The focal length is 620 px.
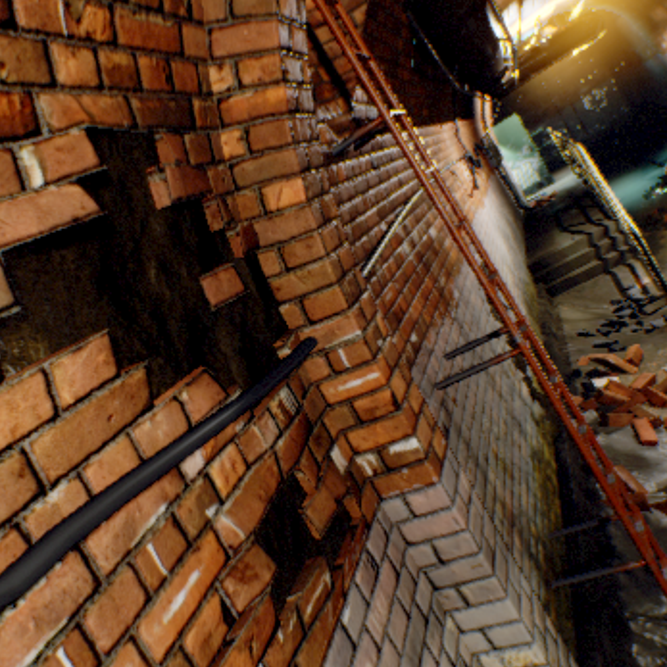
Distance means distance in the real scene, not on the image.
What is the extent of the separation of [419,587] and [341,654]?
0.60m

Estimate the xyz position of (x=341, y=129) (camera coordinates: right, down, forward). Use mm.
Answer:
(22, -1041, 3211)

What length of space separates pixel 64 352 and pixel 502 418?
3549 millimetres

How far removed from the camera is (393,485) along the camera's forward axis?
6.69ft

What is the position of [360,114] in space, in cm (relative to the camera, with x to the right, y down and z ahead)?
(13, -123, 354)

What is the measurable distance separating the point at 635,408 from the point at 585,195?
8334 millimetres

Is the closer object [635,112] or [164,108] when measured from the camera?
[164,108]

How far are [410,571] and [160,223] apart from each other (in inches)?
54.3

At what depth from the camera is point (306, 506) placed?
1.62m

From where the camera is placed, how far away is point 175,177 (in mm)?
1453

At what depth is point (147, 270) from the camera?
4.39 feet

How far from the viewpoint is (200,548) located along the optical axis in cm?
123

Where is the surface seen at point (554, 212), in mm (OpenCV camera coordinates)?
(4420, -2448, 13214)

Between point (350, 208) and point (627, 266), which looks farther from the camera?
point (627, 266)

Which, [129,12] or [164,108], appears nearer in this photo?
[129,12]

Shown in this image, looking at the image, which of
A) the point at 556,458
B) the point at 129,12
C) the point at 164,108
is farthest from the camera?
the point at 556,458

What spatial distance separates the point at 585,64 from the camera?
73.4 ft

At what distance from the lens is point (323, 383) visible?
199 cm

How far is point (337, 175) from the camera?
296 cm

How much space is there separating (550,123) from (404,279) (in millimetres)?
22103

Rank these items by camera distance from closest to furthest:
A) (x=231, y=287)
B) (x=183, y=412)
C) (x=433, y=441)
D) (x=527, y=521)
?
(x=183, y=412), (x=231, y=287), (x=433, y=441), (x=527, y=521)

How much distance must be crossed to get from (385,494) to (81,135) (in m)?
1.45

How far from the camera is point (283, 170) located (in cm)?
180
